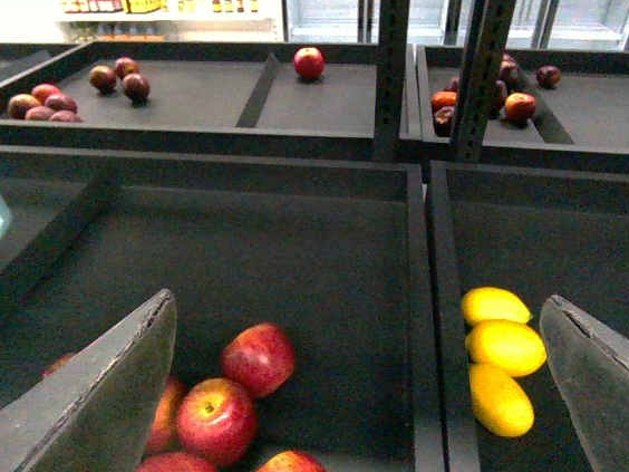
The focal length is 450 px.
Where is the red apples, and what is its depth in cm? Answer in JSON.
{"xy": [257, 358], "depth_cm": 49.2}
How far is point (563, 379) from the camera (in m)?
0.092
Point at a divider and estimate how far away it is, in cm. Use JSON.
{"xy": [427, 272], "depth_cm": 61.2}
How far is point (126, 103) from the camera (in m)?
1.292
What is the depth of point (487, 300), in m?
0.577
